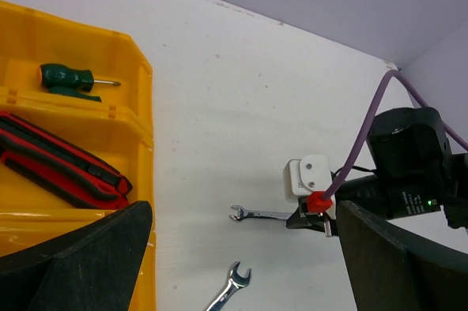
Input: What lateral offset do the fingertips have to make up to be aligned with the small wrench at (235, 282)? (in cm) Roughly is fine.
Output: It comes to 2 cm left.
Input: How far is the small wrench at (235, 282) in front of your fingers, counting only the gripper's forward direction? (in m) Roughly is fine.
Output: Around 0.06 m to go.
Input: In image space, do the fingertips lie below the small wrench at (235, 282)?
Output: No.
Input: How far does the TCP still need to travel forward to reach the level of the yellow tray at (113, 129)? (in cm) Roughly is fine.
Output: 17 cm from the fingertips.
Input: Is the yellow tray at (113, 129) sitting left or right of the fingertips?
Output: Looks like left.
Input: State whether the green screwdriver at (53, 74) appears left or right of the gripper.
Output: Should be left.
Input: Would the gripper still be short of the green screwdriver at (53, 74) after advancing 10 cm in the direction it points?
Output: yes
